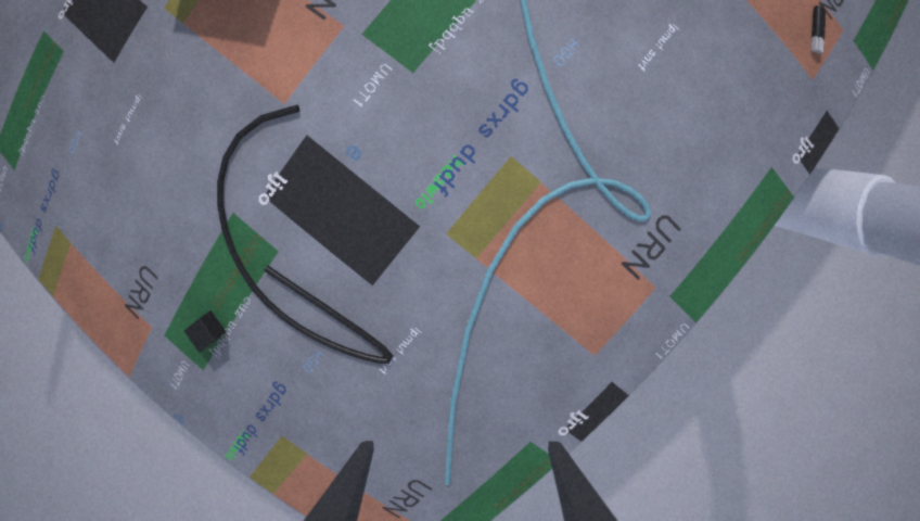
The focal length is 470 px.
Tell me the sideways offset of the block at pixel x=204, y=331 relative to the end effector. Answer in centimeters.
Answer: 24.1 cm to the left.
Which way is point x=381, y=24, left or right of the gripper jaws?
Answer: Left, as far as I can tell.
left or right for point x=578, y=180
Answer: My answer: right.
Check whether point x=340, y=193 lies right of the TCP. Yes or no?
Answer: No
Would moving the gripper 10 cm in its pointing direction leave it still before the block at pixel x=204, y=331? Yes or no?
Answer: Yes
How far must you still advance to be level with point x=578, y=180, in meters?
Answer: Point x=578, y=180 is 0.261 m ahead.
